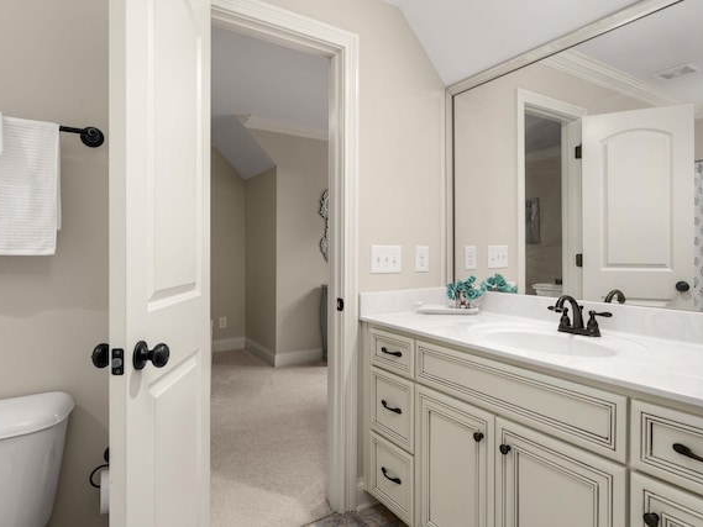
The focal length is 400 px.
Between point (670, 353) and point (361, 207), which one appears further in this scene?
point (361, 207)

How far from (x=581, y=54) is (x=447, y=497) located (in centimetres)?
174

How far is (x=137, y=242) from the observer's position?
858 mm

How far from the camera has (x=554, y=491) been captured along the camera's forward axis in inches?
41.2

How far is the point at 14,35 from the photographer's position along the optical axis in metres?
1.18

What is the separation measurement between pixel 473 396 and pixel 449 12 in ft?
5.66

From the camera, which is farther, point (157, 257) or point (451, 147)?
point (451, 147)

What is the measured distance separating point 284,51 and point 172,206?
76.5 inches

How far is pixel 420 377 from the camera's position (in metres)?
1.49

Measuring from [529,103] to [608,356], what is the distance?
1.17 m

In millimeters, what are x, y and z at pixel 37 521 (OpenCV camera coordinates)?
(-857, 706, 1107)

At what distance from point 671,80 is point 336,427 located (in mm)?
1847

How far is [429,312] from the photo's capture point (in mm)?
1830

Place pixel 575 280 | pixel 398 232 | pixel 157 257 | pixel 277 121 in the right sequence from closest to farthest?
pixel 157 257 → pixel 575 280 → pixel 398 232 → pixel 277 121

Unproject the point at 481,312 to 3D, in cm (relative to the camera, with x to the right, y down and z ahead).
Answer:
(63, 24, 193)

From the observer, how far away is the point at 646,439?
0.86 metres

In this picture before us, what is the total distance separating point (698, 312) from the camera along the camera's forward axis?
124 cm

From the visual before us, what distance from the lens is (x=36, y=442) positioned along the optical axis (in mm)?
1073

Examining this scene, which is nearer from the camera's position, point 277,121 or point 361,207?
point 361,207

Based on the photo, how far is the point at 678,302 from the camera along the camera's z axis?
1.30m

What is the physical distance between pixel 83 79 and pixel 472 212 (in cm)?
169

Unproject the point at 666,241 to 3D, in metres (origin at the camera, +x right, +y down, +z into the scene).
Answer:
(1.07, -0.08, 1.33)

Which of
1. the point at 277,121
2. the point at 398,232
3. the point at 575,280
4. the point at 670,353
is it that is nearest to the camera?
the point at 670,353
